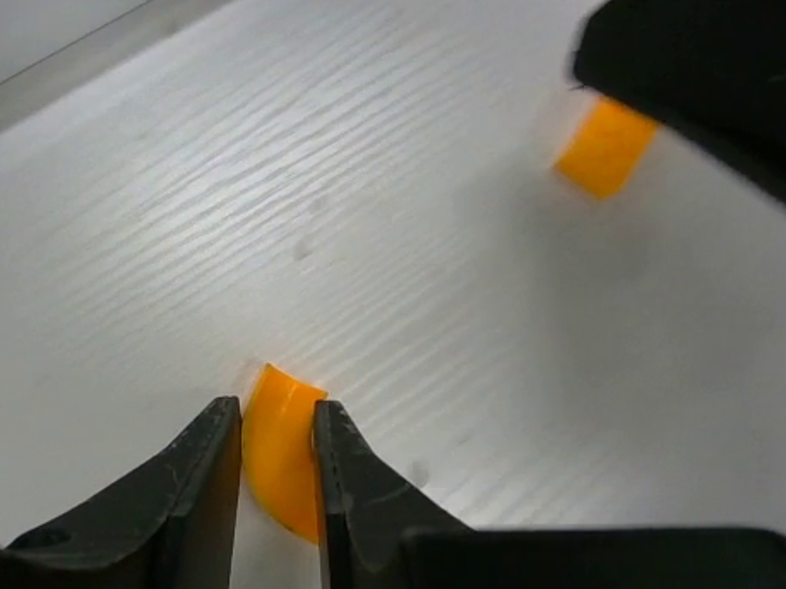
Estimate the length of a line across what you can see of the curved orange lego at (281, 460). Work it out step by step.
Physical size ~ 3.2 cm
Endpoints: (278, 521), (287, 375)
Size in pixels = sqrt((287 - 278)**2 + (521 - 375)**2) = 146 px
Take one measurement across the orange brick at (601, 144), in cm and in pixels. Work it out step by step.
Physical size ~ 1.7 cm
Endpoints: (578, 129), (634, 165)
Size in pixels = sqrt((634 - 578)**2 + (165 - 129)**2) = 67 px
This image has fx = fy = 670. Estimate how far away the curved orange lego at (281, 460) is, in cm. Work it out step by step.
Depth = focal length * physical size / size in pixels = 670 * 3.2 / 146 = 14.7 cm
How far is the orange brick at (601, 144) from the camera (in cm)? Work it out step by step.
Depth = focal length * physical size / size in pixels = 670 * 1.7 / 67 = 17.0 cm
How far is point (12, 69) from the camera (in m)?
0.15
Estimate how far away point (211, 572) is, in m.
0.12
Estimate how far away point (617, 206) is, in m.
0.17
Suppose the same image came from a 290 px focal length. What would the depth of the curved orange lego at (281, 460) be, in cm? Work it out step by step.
Depth = focal length * physical size / size in pixels = 290 * 3.2 / 146 = 6.4 cm
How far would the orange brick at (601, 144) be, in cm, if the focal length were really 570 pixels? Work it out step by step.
Depth = focal length * physical size / size in pixels = 570 * 1.7 / 67 = 14.5 cm
